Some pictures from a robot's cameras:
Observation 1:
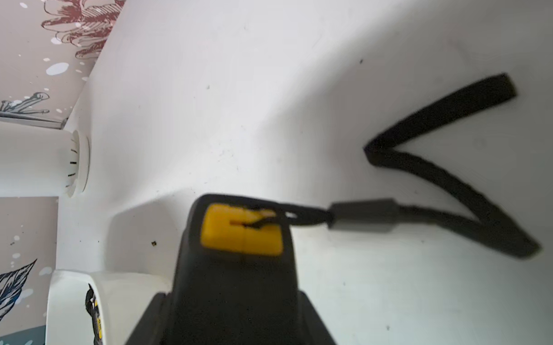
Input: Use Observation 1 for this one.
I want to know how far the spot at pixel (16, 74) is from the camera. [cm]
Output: 55.5 centimeters
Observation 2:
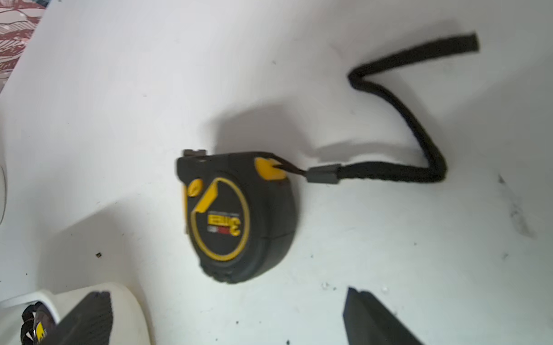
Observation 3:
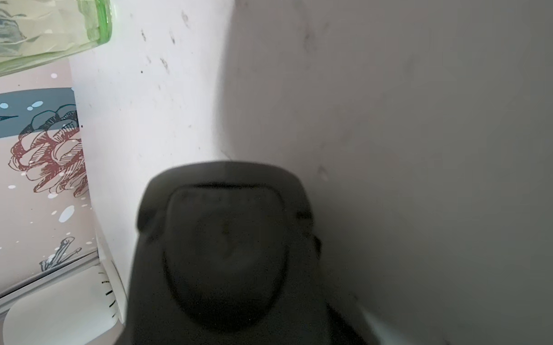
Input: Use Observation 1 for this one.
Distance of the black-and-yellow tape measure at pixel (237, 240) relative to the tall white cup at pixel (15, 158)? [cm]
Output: 51.3 centimeters
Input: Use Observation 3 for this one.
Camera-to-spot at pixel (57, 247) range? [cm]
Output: 74.3 centimeters
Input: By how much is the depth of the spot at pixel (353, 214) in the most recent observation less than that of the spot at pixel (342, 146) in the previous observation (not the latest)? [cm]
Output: 7.2 centimeters
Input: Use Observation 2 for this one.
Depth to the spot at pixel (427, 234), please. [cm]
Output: 14.4 centimeters
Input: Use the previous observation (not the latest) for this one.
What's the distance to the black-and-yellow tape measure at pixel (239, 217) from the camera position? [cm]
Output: 15.0 centimeters
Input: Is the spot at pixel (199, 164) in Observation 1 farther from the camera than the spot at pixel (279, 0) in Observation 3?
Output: yes
